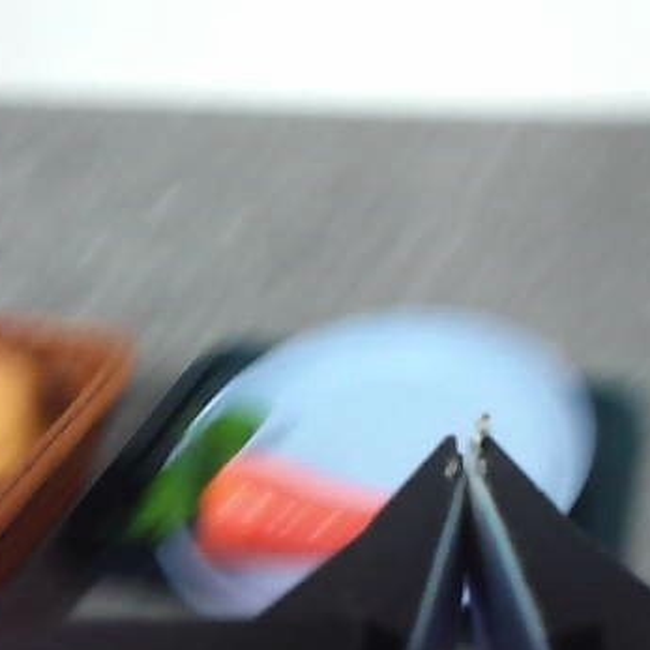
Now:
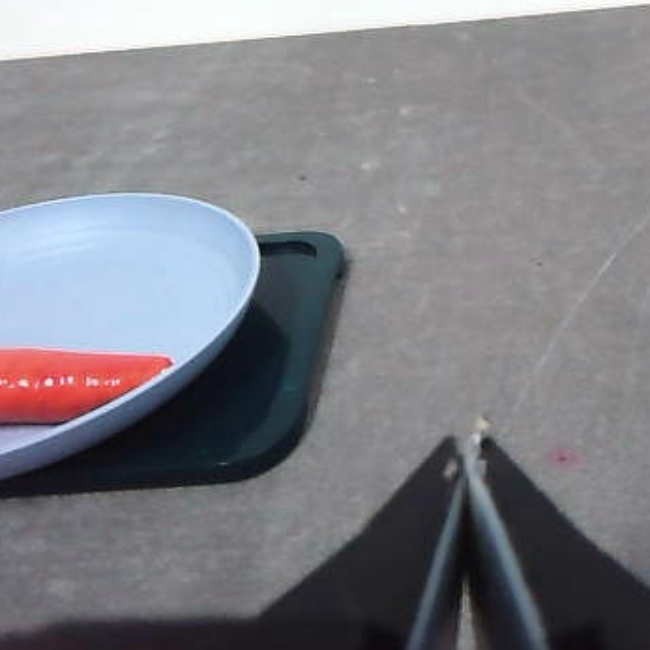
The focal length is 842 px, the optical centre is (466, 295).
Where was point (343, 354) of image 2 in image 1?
[647, 529]
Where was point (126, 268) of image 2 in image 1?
[453, 394]
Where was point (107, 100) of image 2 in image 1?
[412, 177]
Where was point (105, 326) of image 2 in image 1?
hidden
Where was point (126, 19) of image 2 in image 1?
[428, 90]
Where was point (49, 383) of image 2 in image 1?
hidden
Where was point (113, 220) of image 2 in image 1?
[442, 344]
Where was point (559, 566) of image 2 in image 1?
on the gripper
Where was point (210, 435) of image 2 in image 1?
hidden
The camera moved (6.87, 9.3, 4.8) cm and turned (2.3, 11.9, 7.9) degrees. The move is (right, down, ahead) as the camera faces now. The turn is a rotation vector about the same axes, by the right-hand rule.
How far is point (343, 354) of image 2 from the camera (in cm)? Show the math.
Same point in image 1: (647, 529)
Lens distortion: small
Without the rotation = (647, 529) rotated by (-2.3, -11.9, -7.9) degrees = (503, 544)
Disparity in y = 544 - 354 = 190 px
Pixels from centre = 544 - 295 = 249 px
Depth = (focal length * move down - pixels from centre * move ahead) / disparity = (842 * 9.3 - 249 * 4.8) / 190 = (7830.6 - 1195.2) / 190 = 6635.4 / 190 = 34.9 cm
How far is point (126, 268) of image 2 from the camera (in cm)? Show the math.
Same point in image 1: (453, 394)
Lens distortion: small
Without the rotation = (453, 394) rotated by (-2.3, -11.9, -7.9) degrees = (292, 444)
Disparity in y = 444 - 268 = 176 px
Pixels from centre = 444 - 295 = 149 px
Depth = (focal length * move down - pixels from centre * move ahead) / disparity = (842 * 9.3 - 149 * 4.8) / 176 = (7830.6 - 715.2) / 176 = 7115.4 / 176 = 40.4 cm
